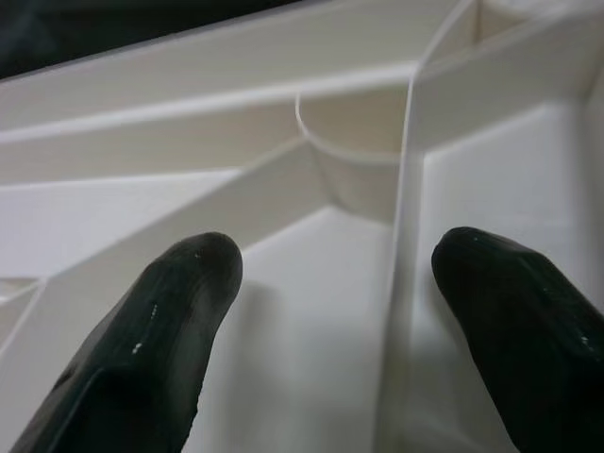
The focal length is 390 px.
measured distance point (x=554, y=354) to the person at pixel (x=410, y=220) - Person not visible.
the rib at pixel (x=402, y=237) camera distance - 11 cm.
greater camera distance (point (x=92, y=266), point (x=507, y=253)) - Point (x=92, y=266).
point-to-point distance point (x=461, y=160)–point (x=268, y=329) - 8 cm.
